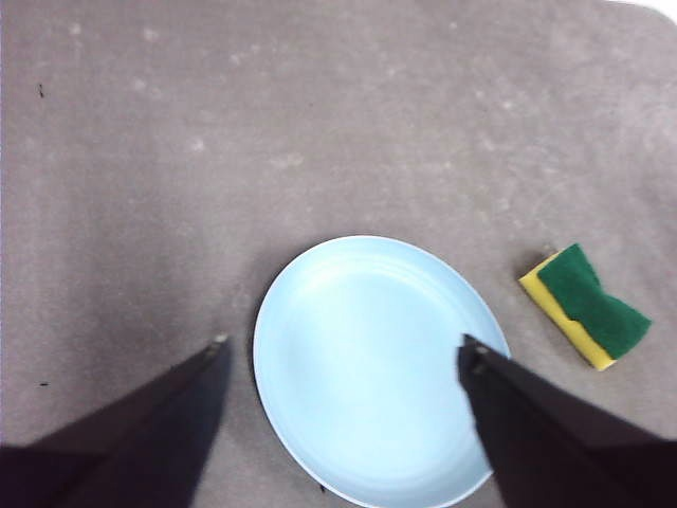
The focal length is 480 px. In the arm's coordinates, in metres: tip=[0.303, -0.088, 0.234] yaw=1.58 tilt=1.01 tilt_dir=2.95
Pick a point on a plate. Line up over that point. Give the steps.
Plate: pixel (360, 424)
Spot straight below the gripper: (243, 504)
Error right in the image ≈ 0.074 m
Error up in the image ≈ 0.052 m
Image right, in the arm's axes = (cos(yaw), sin(yaw)) = (cos(1.58), sin(1.58)) = (-0.009, 1.000)
Image up, in the arm's axes = (-sin(yaw), cos(yaw)) = (-1.000, -0.009)
Move = error right · image right + error up · image up = 0.074 · (-0.009, 1.000) + 0.052 · (-1.000, -0.009) = (-0.053, 0.074) m
Goal = tip + move = (0.303, -0.088) + (-0.053, 0.074) = (0.250, -0.014) m
Length of the move = √((-0.053)² + 0.074²) = 0.091 m
Lined up already (within 0.02 m)? 0.091 ≥ 0.02, so no
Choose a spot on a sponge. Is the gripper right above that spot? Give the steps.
Sponge: pixel (587, 305)
Spot straight below the gripper: (243, 504)
Error right in the image ≈ 0.273 m
Error up in the image ≈ 0.160 m
Image right, in the arm's axes = (cos(yaw), sin(yaw)) = (cos(1.58), sin(1.58)) = (-0.009, 1.000)
Image up, in the arm's axes = (-sin(yaw), cos(yaw)) = (-1.000, -0.009)
Move = error right · image right + error up · image up = 0.273 · (-0.009, 1.000) + 0.160 · (-1.000, -0.009) = (-0.162, 0.272) m
Goal = tip + move = (0.303, -0.088) + (-0.162, 0.272) = (0.141, 0.184) m
Length of the move = √((-0.162)² + 0.272²) = 0.317 m
Lined up (within 0.02 m)? 0.317 ≥ 0.02, so no
